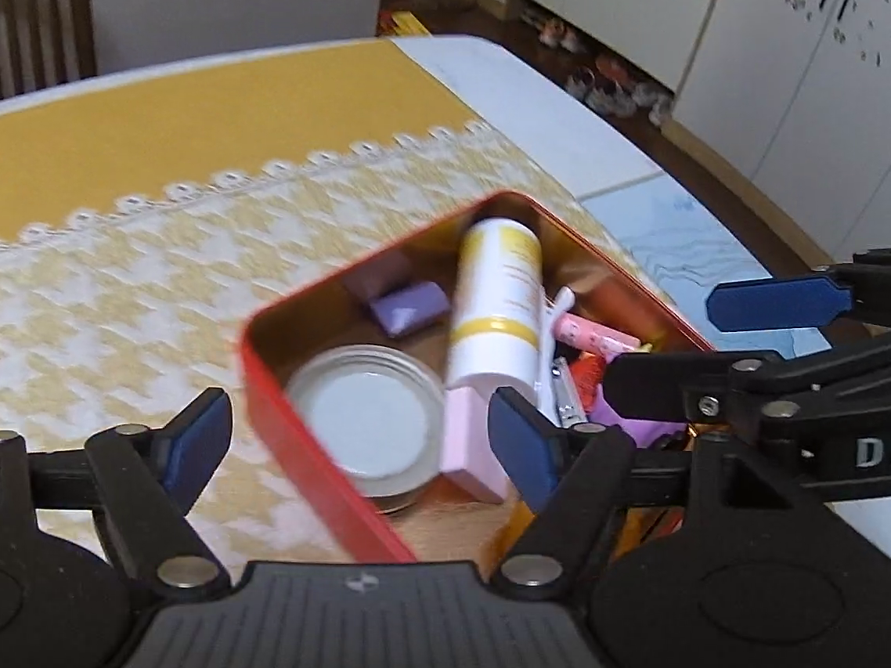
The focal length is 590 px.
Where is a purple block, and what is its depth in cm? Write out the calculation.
Position in the image: (406, 305)
Edges: (377, 322), (446, 294)
Apparent size = √((446 − 377)² + (322 − 294)²) = 74 px
Actual size ≈ 4.1 cm
Distance from the camera = focal length × actual size / apparent size = 590 × 4.1 / 74 = 32.7 cm
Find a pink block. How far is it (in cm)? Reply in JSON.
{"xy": [469, 442], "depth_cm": 23.7}
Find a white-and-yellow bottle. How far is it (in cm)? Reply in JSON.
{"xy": [496, 313], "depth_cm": 27.0}
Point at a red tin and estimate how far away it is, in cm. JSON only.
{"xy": [319, 489], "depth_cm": 22.0}
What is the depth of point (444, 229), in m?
0.304
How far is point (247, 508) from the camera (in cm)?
24.3
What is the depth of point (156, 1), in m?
1.068
